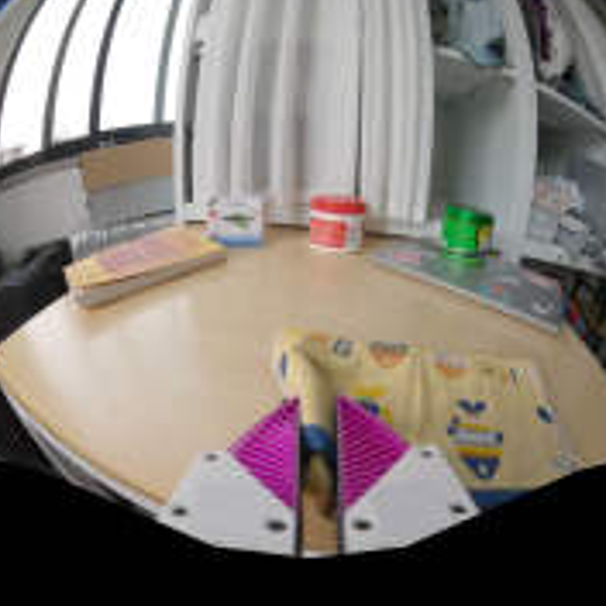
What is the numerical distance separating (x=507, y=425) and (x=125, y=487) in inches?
10.37

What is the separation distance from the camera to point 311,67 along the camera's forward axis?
46.9 centimetres

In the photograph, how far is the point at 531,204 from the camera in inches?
20.46

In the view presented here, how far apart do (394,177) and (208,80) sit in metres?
0.42

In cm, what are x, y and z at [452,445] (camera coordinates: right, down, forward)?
(9.7, 9.6, 16.4)

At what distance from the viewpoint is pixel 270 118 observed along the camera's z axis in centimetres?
51.0

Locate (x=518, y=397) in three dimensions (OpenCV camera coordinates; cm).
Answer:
(17.5, 8.1, 19.1)

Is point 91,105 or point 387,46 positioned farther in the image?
point 91,105

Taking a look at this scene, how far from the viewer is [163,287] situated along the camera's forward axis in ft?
1.21

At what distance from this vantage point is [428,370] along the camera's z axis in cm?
22.7

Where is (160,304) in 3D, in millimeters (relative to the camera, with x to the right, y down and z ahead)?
(-169, 4, 329)

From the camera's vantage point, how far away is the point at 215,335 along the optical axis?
28.1cm

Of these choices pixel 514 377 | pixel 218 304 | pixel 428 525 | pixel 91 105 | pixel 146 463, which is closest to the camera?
pixel 428 525

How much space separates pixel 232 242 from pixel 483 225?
43.0 centimetres

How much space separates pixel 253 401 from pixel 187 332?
0.375 feet

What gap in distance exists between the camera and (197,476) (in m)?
0.08

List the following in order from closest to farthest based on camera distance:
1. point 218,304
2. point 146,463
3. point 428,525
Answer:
1. point 428,525
2. point 146,463
3. point 218,304

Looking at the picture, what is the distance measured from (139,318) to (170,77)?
1233 millimetres

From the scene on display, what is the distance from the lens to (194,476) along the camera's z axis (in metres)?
0.08

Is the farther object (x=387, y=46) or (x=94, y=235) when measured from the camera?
(x=94, y=235)

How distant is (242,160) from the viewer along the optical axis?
20.67 inches

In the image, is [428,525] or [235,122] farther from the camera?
[235,122]

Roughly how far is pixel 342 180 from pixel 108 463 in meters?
0.57
